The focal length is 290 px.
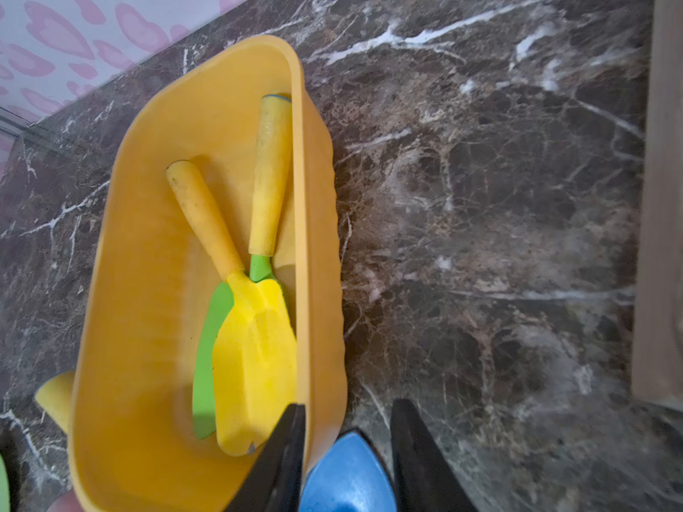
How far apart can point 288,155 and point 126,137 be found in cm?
12.6

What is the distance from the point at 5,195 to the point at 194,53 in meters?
0.452

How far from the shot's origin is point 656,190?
123 millimetres

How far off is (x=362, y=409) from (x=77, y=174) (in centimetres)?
47.8

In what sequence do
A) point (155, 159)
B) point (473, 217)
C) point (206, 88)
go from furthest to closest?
point (155, 159)
point (206, 88)
point (473, 217)

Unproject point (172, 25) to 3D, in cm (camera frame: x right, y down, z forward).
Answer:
(-22.5, -28.6, 38.3)

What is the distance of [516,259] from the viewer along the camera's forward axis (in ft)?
0.487

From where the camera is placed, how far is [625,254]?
5.13 inches

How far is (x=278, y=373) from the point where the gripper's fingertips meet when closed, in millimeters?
83

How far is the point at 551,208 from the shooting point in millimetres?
147

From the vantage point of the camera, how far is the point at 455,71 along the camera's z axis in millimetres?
187

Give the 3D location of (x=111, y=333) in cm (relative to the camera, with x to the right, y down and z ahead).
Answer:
(-15.2, 4.8, 19.0)

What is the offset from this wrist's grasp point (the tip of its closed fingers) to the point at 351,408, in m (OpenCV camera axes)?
(0.005, 0.032, 0.071)

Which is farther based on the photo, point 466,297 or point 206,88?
point 206,88

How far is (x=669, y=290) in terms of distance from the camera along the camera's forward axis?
0.346ft

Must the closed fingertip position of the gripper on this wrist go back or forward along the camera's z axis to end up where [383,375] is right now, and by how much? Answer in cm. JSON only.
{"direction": "forward", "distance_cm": 6.8}

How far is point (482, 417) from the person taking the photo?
5.47 inches

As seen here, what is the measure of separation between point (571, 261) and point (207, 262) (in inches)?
9.46

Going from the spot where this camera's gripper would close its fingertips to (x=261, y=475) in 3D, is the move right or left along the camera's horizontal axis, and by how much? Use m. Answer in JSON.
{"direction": "left", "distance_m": 0.020}

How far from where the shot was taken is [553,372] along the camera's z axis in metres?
0.132

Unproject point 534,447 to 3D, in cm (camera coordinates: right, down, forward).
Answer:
(8.7, 8.0, 12.9)

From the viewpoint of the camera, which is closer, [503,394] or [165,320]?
[503,394]

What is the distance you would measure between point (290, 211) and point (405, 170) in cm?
8.5

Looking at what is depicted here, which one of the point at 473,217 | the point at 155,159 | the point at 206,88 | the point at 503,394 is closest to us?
the point at 503,394

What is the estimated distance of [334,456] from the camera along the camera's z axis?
162mm

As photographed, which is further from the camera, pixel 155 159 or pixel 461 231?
pixel 155 159

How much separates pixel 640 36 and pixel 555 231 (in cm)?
10.5
